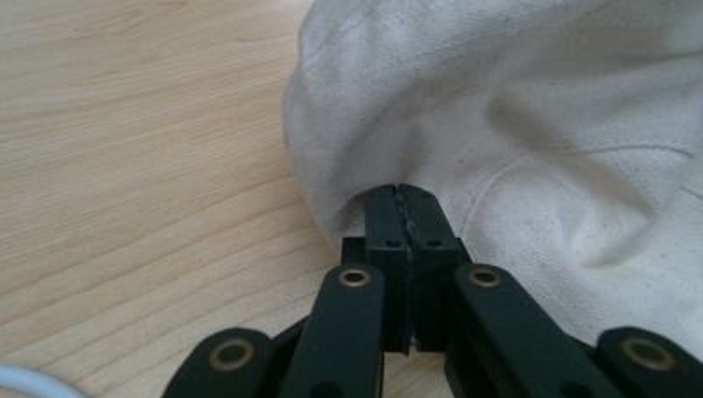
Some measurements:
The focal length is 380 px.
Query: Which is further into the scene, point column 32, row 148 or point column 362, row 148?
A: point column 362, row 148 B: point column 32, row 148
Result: B: point column 32, row 148
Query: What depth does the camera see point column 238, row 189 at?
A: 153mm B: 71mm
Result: A: 153mm
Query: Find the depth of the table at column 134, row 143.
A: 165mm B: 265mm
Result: A: 165mm
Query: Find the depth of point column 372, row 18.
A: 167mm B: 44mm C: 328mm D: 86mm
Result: D: 86mm
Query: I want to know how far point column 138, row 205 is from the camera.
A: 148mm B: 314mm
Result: A: 148mm
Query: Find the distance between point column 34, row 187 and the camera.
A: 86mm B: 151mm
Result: B: 151mm
